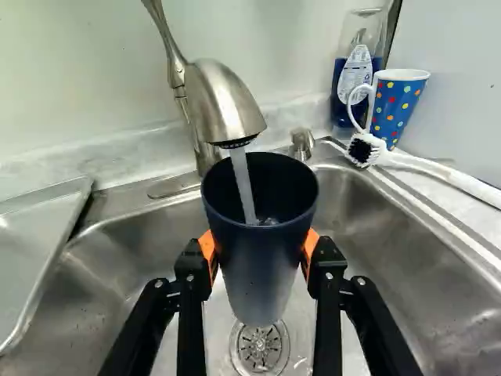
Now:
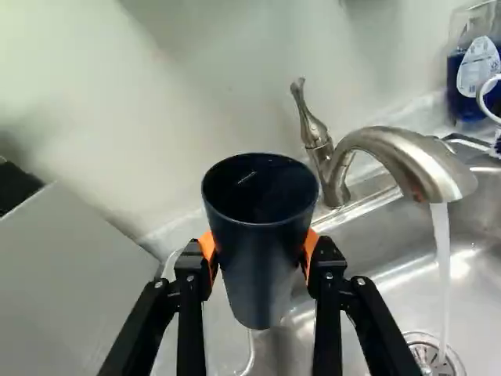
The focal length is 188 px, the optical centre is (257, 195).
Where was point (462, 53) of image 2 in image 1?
[346, 58]
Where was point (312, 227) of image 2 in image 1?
[176, 196]
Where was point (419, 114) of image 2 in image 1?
[306, 110]
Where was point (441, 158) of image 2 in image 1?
[239, 92]
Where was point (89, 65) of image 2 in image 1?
out of view
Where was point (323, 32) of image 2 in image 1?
out of view
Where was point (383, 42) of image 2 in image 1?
[284, 19]
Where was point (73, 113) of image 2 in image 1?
out of view
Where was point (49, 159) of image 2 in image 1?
out of view
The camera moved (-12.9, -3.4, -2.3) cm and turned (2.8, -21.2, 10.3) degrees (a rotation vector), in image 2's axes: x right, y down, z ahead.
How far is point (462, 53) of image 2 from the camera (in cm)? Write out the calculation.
Match in image 1: (346, 58)
Lens distortion: too large to triangulate
Depth by eye ≈ 32.8 cm
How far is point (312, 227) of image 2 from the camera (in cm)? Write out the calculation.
Match in image 1: (176, 196)
Lens distortion: small
Without the rotation = (176, 196) rotated by (-2.8, 21.2, -10.3) degrees = (252, 212)
Parallax in x = 252 - 312 = -60 px
Pixels from centre = 252 - 257 = -5 px
Depth = (focal length * move right - pixels from centre * move ahead) / parallax = (188 * (-12.9) - (-5) * (-2.3)) / (-60) = (-2425.2 - 11.5) / (-60) = -2436.7 / (-60) = 40.6 cm
